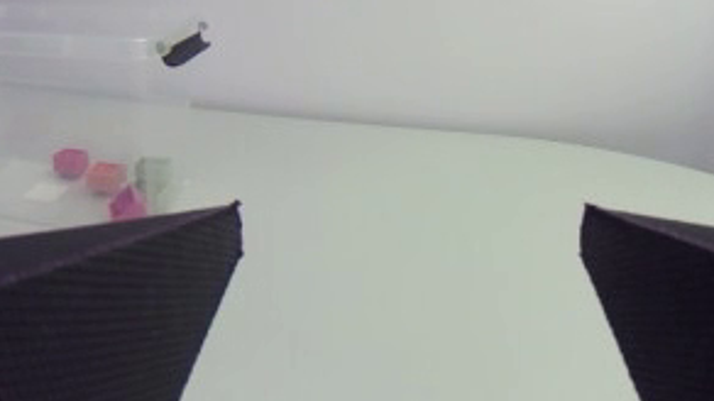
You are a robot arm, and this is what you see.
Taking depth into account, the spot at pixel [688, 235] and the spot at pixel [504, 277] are 392 mm apart.
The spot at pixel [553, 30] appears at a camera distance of 725 mm.
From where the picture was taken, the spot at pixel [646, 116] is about 769 mm away.
